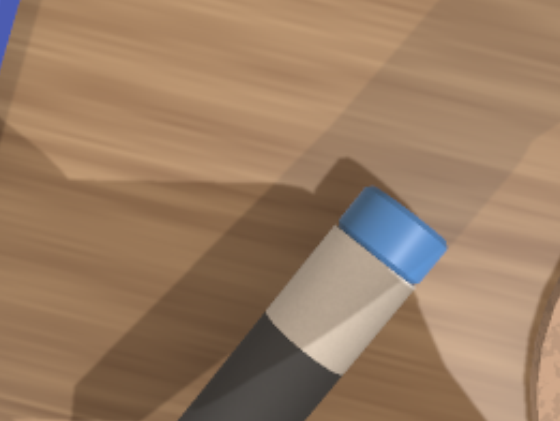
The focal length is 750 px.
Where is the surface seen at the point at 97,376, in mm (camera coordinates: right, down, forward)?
(-38, 35, 152)

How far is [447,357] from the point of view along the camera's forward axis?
0.503 ft

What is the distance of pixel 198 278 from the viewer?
0.150 metres

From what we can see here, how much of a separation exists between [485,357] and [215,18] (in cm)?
8.7

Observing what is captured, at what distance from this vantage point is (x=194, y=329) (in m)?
0.151

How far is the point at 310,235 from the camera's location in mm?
150

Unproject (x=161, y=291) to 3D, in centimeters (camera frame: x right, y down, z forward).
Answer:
(-2.4, 1.6, 15.0)

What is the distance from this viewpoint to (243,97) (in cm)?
14.8

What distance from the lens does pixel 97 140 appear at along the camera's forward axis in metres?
0.148

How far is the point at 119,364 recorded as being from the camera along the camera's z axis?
0.151 m

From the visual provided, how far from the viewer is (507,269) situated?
152 millimetres
